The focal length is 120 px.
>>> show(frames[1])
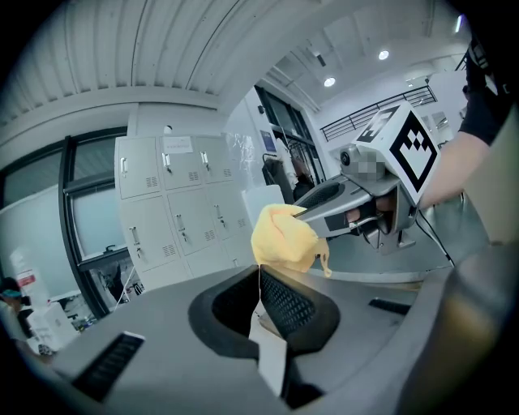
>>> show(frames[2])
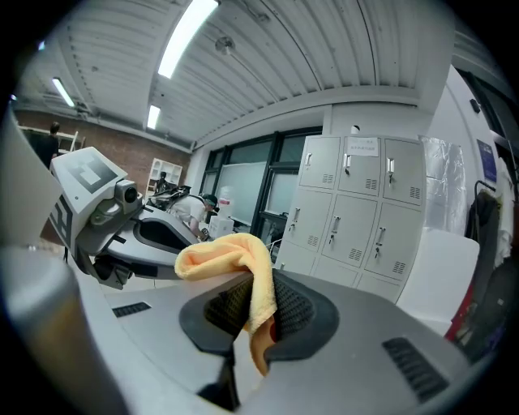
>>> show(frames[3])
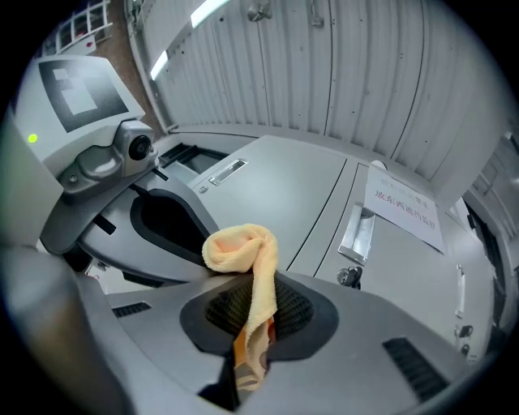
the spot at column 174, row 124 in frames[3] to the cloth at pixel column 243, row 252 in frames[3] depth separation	3.06m.
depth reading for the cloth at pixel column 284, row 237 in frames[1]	0.11m.
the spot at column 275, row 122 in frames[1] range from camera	3.17m.
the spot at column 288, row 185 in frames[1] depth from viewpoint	1.64m.
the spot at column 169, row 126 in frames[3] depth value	3.12m.
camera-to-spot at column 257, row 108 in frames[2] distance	1.95m.
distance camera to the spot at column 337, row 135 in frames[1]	4.93m.
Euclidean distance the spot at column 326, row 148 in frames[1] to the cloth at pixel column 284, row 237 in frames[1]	6.68m.
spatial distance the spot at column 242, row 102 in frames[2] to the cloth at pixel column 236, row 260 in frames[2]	2.69m.
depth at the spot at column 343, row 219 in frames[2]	0.72m.
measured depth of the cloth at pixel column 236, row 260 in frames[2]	0.10m.
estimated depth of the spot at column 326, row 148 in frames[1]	5.20m.
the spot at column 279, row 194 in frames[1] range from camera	1.37m.
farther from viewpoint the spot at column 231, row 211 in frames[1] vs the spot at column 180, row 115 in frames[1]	The spot at column 180, row 115 in frames[1].
